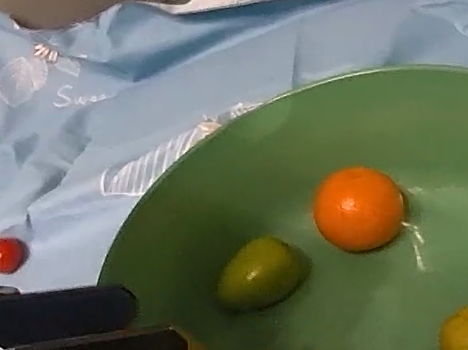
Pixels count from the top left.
The real-world width of the orange fruit @ (359, 208) is close to 4.8 cm.
The scene depth at the red ornament @ (8, 252) is 38.5 cm.
